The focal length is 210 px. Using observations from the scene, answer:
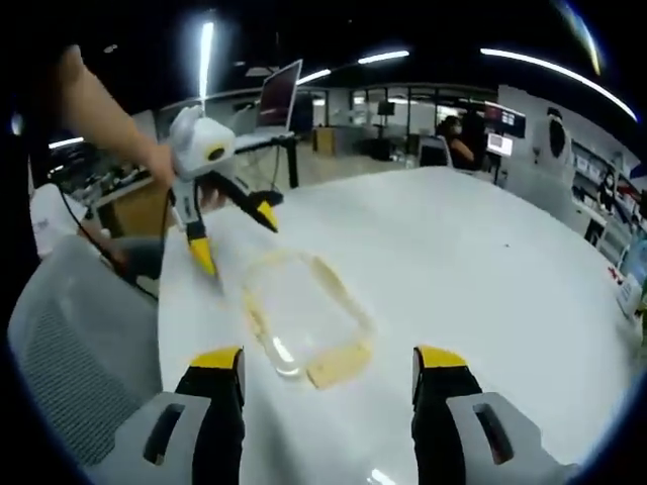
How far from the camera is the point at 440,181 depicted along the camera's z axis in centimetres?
68.6

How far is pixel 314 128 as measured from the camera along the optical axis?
4.379m

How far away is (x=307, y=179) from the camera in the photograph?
301.4 cm

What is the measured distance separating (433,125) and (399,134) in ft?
2.678

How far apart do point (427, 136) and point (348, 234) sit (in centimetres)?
393.9

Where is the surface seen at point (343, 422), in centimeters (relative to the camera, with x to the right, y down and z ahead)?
(1.3, 14.1, 13.1)

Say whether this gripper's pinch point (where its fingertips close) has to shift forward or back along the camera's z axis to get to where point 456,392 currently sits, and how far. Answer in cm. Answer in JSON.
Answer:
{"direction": "back", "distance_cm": 6.8}

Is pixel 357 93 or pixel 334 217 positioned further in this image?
pixel 357 93

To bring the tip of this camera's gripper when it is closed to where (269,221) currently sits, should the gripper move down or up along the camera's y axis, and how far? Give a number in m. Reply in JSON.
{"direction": "up", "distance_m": 0.095}

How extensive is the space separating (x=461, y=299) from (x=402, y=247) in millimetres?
132

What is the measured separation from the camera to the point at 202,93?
11.609ft

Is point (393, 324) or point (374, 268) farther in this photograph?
point (374, 268)

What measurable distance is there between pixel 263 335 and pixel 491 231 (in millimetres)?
491

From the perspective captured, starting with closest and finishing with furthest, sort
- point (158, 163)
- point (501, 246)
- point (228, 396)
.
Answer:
point (228, 396) < point (158, 163) < point (501, 246)

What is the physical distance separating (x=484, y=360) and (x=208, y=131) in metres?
0.393

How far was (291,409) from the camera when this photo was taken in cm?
14.1

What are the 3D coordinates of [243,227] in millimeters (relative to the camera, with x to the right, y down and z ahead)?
(-167, -43, 399)

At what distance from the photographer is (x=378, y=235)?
0.365 metres

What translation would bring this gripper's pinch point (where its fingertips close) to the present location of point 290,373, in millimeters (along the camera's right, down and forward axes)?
(-45, 58, 42)

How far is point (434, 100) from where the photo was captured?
3453 mm

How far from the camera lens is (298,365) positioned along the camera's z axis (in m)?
0.178

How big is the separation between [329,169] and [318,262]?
349.3 cm

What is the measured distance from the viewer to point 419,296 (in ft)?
0.804

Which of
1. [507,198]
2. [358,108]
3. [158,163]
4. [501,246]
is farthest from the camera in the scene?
[358,108]

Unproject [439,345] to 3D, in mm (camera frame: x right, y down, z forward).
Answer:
(117, 100, 186)

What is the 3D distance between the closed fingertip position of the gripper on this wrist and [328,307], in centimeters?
11.0

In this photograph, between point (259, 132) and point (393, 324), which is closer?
point (393, 324)
